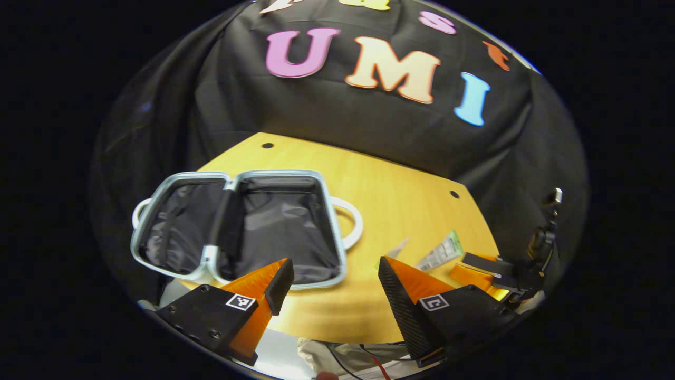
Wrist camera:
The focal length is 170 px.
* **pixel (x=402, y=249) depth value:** 0.363m
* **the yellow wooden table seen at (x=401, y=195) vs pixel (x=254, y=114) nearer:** The yellow wooden table seen at (x=401, y=195)
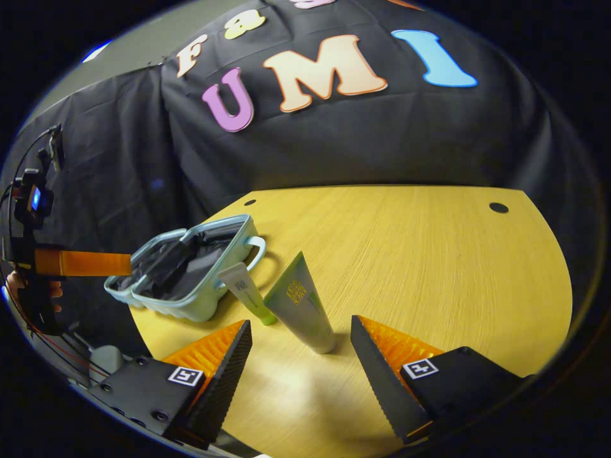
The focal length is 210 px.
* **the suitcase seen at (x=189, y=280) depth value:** 0.420m
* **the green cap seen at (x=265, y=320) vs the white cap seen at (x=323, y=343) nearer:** The white cap
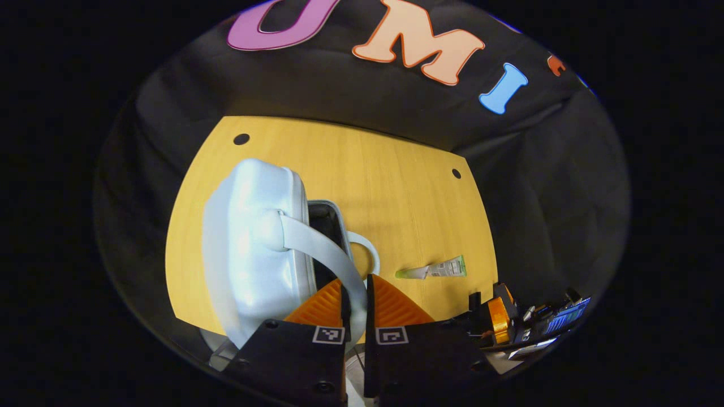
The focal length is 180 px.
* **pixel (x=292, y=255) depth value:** 0.108m
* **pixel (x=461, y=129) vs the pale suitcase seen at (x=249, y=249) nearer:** The pale suitcase seen at (x=249, y=249)
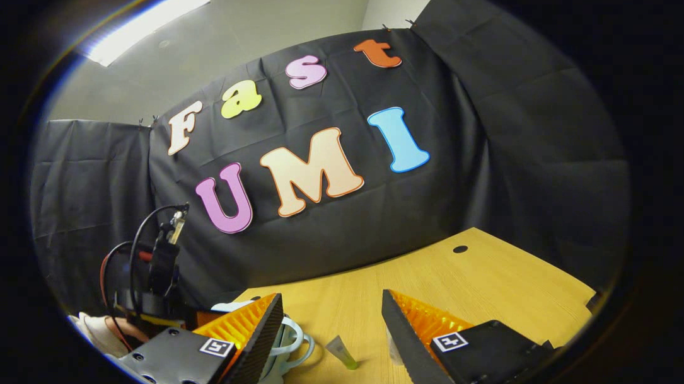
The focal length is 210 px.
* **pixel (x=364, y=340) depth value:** 0.343m
